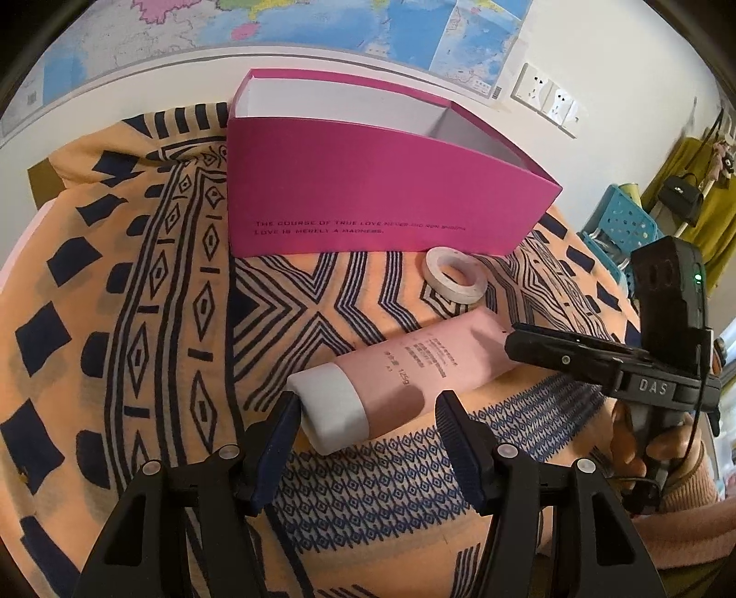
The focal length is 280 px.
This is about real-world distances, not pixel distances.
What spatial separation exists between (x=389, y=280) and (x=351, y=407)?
121mm

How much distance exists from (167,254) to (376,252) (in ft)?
0.56

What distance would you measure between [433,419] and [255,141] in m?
0.19

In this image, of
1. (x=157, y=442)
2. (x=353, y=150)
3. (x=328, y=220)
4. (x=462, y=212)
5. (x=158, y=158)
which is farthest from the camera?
(x=158, y=158)

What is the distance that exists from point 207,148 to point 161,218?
15.1 cm

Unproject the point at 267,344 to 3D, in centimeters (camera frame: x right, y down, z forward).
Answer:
(-5.9, 1.2, 15.8)

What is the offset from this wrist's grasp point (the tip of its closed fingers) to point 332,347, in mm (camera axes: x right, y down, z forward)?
(-22, -20, 38)

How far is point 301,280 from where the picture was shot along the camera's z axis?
19.3cm

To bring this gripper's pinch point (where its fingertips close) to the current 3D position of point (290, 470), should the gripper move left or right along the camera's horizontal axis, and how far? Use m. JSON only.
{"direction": "left", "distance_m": 0.037}

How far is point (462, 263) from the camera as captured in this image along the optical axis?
0.799 feet

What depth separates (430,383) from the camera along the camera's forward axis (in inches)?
5.55

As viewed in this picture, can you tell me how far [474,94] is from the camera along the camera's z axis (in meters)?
0.34

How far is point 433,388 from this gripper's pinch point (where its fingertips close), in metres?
0.04

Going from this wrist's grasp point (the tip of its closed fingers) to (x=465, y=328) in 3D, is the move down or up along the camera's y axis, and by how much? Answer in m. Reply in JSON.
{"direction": "up", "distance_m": 0.031}

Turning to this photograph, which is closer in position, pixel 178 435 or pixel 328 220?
pixel 178 435

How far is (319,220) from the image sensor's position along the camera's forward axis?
0.19 m

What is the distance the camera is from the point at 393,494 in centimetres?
12.5

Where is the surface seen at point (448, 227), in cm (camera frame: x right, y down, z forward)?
(6.9, -8.3, 22.9)

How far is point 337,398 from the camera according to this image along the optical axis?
0.388 ft

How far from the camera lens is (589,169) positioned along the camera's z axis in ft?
1.73

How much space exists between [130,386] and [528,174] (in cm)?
32.4

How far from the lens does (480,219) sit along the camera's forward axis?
8.98 inches

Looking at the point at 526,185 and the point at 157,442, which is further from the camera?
the point at 526,185

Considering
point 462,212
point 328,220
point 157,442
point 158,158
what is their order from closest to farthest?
point 157,442 < point 328,220 < point 462,212 < point 158,158

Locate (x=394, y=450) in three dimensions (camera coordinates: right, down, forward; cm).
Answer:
(1.4, 6.8, 14.0)

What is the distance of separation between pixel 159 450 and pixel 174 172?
307mm

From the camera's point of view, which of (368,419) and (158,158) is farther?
(158,158)
